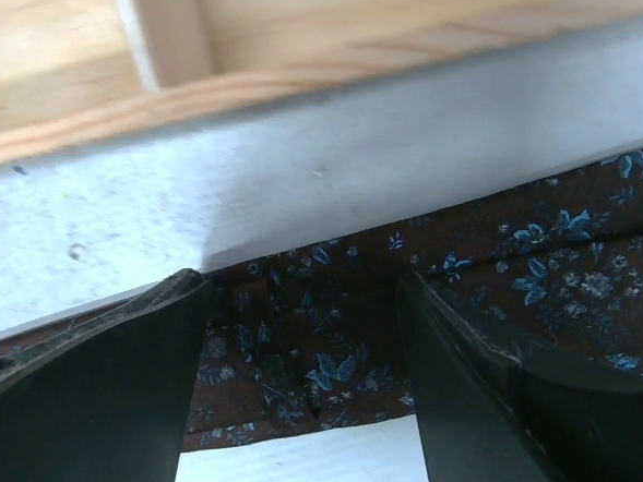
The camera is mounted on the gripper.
Prompt: from the fingertips, is the fabric at pixel 615,254 under 8.8 inches away
Response: yes

Prompt: Relative to where the hand is now, is the wooden tray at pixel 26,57 left or right?
Response: left

Prompt: How far is the wooden tray from where the picture was taken? (Unit: inches)
Response: ~5.5 inches

